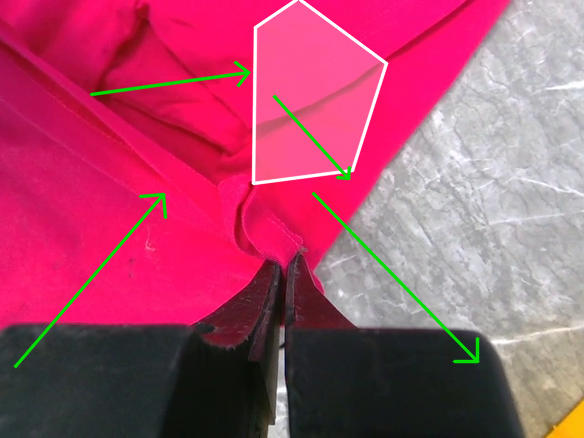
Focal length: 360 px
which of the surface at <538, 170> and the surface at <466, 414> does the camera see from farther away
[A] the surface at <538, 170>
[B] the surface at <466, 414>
A
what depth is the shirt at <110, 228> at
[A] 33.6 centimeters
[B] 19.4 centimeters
B
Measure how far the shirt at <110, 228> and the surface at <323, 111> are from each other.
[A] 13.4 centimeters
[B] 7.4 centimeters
A
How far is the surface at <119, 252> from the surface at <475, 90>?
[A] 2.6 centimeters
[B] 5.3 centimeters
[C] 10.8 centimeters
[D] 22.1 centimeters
D
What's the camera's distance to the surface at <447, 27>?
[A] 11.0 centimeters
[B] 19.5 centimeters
B
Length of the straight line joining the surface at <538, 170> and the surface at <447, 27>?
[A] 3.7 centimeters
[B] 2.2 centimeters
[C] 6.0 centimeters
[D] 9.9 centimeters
D
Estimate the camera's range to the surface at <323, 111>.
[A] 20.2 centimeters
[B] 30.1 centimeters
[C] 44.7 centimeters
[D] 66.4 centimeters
A
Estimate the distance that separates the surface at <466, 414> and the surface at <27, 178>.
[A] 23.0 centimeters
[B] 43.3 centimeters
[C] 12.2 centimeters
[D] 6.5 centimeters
A
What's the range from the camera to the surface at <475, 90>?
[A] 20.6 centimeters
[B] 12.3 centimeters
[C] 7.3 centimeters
A
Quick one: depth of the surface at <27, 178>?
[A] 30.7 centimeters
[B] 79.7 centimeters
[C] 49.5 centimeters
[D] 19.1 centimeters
D
